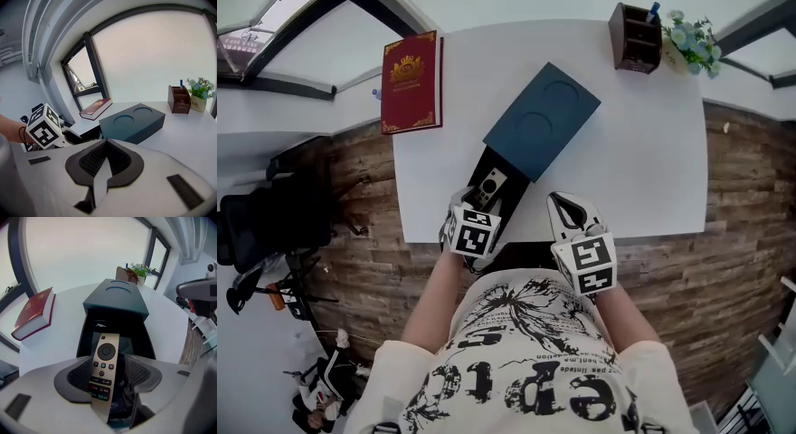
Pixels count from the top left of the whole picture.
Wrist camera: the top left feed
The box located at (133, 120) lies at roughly 22.8 centimetres from the camera.
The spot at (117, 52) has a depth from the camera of 62.3 centimetres.
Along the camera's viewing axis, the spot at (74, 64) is 109.7 centimetres out.
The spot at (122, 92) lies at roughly 88.1 centimetres from the camera.
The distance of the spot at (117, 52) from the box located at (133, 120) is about 82.7 centimetres.
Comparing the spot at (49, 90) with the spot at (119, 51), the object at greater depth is the spot at (49, 90).
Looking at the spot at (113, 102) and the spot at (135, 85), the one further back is the spot at (113, 102).
